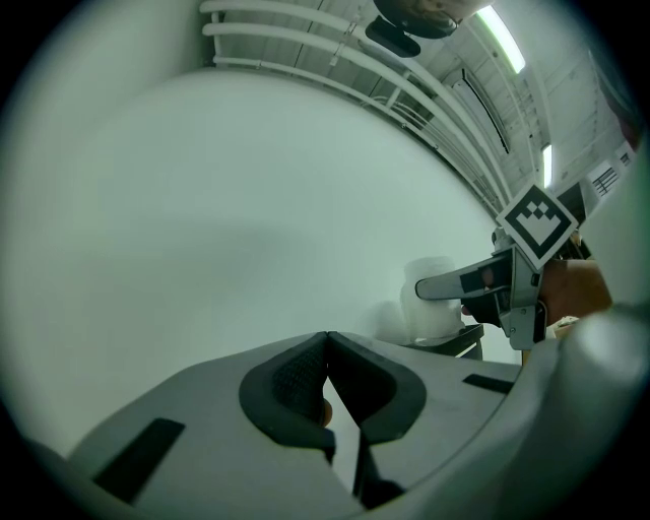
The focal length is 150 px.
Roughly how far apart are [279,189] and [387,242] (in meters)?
0.232

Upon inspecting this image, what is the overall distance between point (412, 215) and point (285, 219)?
1.176ft

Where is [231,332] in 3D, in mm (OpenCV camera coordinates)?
(-106, 85, 148)

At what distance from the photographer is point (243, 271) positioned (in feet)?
0.590

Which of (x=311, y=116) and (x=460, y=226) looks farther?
(x=460, y=226)

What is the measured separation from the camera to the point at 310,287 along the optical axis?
0.672ft

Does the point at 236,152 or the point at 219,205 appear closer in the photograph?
the point at 219,205

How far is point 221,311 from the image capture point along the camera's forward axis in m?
0.153

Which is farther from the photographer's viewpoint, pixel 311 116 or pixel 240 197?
pixel 311 116

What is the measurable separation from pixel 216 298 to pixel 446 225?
0.702 meters

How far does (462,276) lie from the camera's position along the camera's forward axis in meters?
0.126

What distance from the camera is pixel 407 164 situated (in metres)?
0.597

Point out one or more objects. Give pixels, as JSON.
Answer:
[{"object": "holder", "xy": [460, 343]}, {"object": "roll", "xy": [432, 317]}]

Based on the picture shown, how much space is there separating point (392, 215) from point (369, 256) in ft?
0.513

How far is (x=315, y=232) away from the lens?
24.3 cm

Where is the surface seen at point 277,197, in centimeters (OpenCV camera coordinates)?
(-7.9, -10.2, 24.2)

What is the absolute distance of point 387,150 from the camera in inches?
22.16

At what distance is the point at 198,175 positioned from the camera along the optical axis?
20.2 centimetres
